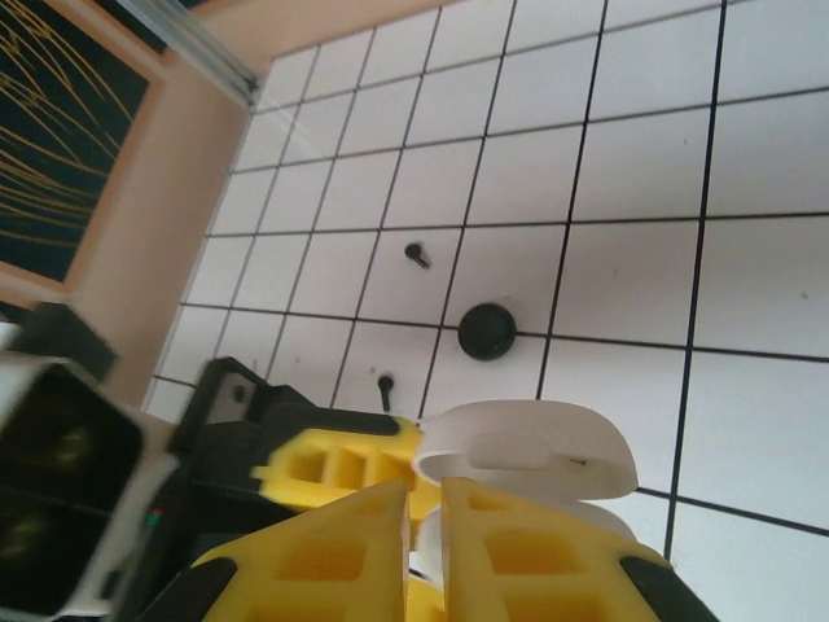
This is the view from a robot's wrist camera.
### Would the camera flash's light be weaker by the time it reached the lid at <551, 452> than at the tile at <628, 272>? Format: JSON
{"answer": "no"}

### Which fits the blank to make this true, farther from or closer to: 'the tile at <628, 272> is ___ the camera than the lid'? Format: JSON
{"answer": "farther from"}

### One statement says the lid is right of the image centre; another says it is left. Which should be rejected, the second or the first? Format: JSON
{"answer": "the second"}

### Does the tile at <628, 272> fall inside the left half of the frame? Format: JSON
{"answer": "no"}

